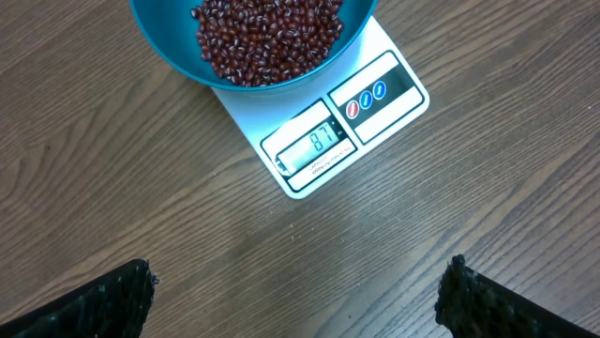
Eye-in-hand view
What would the display @ (322, 139) measure tip to tip? Answer in a sentence.
=> It measures roughly 5.2 cm.
Give your best guess for how wide the display @ (322, 139) is. Answer in a sentence.
=> It's about 2.1 cm across.
Report the depth value at the white scale @ (315, 122). Tell me briefly.
=> About 26.6 cm.
distance from the white scale @ (315, 122) to the display @ (322, 139)? Tell me briefly.
=> Around 1.6 cm, point to point.
